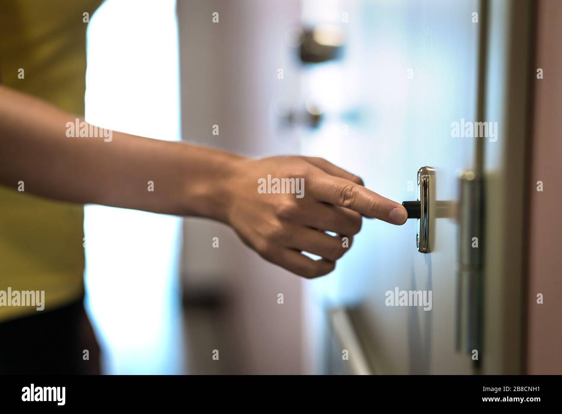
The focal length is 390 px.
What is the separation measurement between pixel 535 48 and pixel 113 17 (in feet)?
2.17

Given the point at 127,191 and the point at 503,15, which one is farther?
the point at 127,191

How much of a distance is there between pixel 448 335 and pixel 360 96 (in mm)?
306

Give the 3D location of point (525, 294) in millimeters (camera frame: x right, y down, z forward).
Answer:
(190, 68, 307)

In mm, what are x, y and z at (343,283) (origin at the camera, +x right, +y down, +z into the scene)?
(102, 124, 640)

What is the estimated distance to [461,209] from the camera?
0.33 metres

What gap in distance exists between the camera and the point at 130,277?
0.90 m

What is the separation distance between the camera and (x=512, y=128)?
11.8 inches

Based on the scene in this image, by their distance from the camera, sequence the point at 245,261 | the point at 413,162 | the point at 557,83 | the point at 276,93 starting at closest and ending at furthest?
1. the point at 557,83
2. the point at 413,162
3. the point at 276,93
4. the point at 245,261

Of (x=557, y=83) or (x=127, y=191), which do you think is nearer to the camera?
(x=557, y=83)

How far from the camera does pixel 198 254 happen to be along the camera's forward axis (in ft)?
3.43

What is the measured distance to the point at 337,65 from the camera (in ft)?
1.94

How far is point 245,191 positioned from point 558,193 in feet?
0.83

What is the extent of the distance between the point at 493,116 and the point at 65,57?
1.54ft

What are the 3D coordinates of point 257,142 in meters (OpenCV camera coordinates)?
(-0.05, -0.15, 0.90)

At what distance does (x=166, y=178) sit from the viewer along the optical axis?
1.31 feet

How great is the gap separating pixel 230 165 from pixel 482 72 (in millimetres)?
234

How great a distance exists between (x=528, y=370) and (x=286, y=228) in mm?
226

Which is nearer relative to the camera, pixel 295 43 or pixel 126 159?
pixel 126 159

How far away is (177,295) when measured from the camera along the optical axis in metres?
1.05

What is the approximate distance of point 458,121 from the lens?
33cm

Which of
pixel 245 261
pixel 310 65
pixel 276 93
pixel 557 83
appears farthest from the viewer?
pixel 245 261

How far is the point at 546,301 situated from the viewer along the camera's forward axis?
29cm
